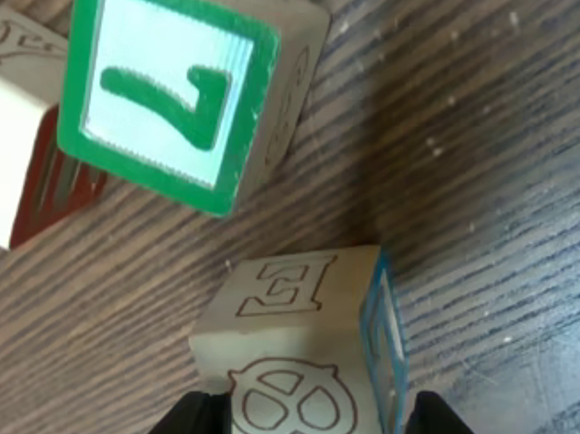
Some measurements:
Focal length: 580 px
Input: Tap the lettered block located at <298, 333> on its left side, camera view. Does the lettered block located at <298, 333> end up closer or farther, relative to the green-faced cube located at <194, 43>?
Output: farther
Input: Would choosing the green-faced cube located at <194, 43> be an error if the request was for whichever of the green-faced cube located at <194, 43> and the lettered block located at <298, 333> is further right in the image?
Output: yes
